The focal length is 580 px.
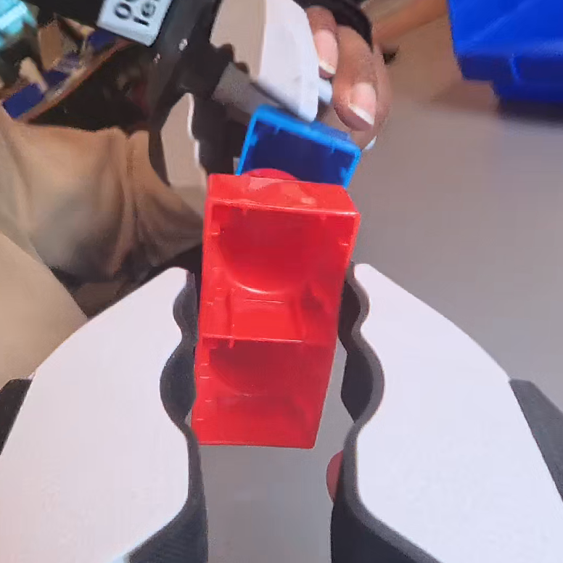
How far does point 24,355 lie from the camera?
0.354 m

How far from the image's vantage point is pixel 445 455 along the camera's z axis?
79 millimetres

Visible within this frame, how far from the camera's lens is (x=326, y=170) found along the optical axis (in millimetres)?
180

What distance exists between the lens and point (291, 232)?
12.4 centimetres

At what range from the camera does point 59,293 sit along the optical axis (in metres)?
0.407

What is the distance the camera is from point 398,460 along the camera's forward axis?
7.8 cm

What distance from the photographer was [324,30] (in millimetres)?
232
